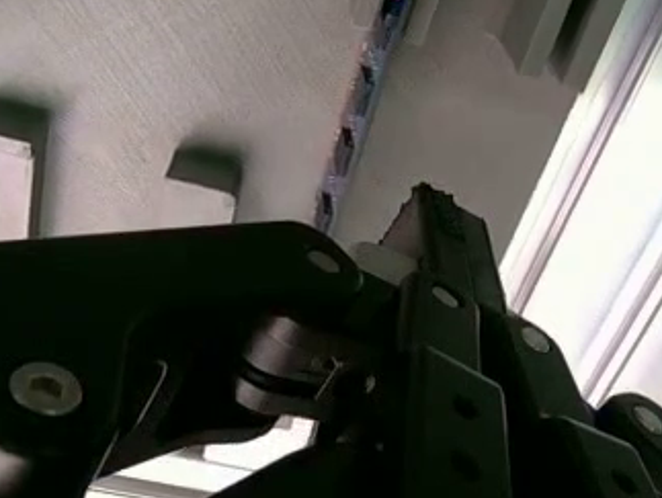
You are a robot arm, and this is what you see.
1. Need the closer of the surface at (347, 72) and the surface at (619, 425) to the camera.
the surface at (619, 425)
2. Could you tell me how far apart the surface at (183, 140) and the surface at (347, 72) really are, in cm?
approximately 4.3 cm
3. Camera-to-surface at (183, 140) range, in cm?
approximately 20.1 cm
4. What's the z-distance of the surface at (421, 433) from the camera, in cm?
approximately 8.6 cm
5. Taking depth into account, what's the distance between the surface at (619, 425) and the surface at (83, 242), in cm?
approximately 8.0 cm
